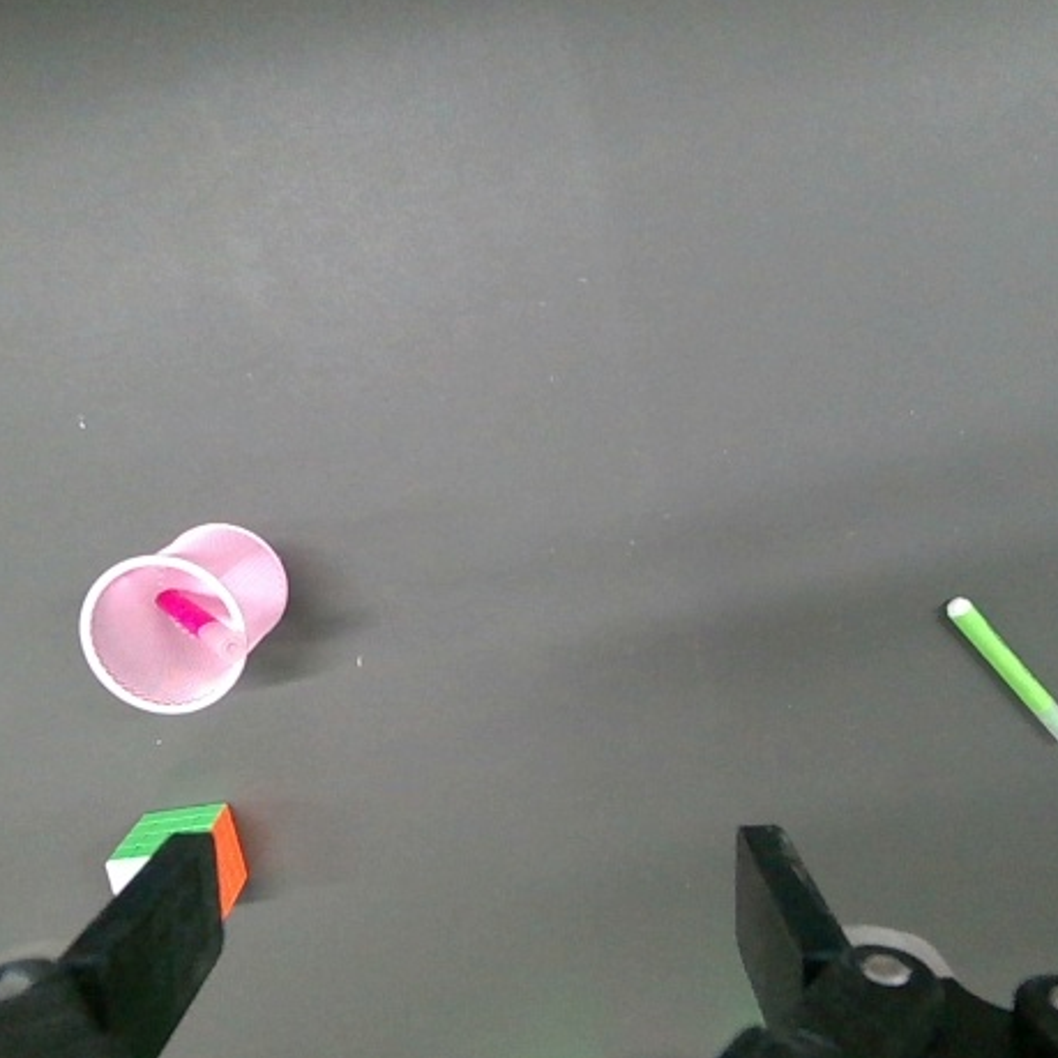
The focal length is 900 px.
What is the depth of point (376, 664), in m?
0.58
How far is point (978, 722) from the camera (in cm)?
59.2
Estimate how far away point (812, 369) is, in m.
0.54
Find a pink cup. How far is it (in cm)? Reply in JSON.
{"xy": [174, 618], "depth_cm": 55.1}
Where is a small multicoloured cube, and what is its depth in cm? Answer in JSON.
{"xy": [236, 874], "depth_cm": 60.6}
